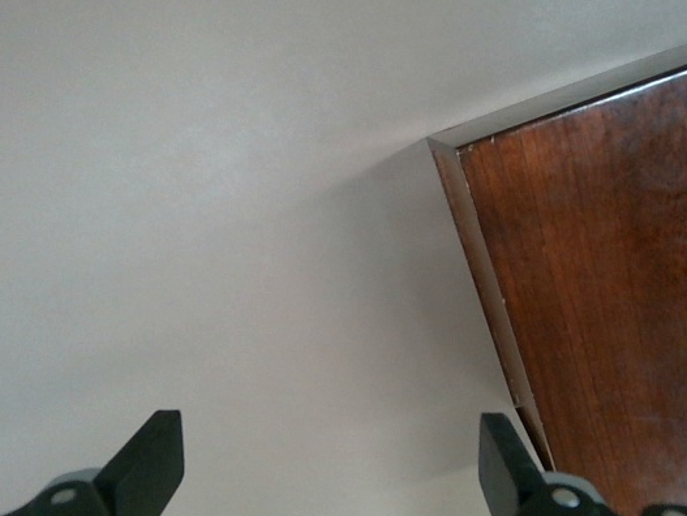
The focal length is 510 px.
From the camera's point of view, is the point at (162, 11) or the box at (632, 308) farther away?
The more distant is the point at (162, 11).
What depth would a depth sensor at the camera report for the point at (257, 87)? In cm, please. No need to be exact.
Looks like 53cm.
Depth to the point at (63, 170), please. In cm, please. No need to be exact.
Roughly 57cm from the viewpoint.
How much more distant from the viewpoint is the point at (107, 351) than the point at (582, 228)? In cm, please. No need to be exact.
Estimated 29cm.
